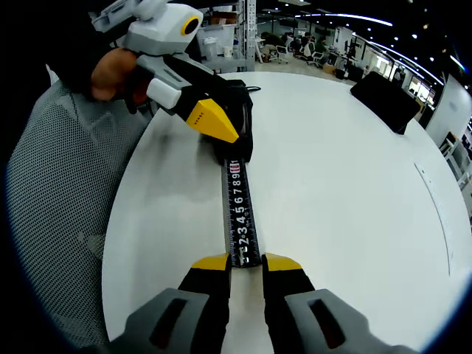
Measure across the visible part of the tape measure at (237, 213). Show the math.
True size ≈ 2.4 cm
Opposite edges: (225, 215), (252, 211)
Size in pixels = √((252 - 225)² + (215 - 211)²) = 27 px
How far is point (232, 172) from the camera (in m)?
0.16
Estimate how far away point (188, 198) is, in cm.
16.0
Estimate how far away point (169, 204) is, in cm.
15.5
